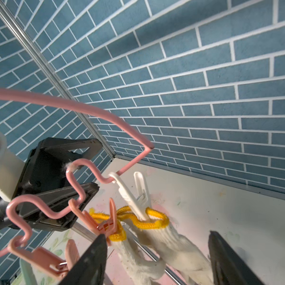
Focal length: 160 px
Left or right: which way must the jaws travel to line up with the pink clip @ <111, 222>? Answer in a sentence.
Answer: Horizontally, the pink clip @ <111, 222> is offset from the gripper to the left.
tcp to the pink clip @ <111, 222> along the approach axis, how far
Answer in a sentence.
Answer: The approach-axis offset between the TCP and the pink clip @ <111, 222> is 6.1 cm.
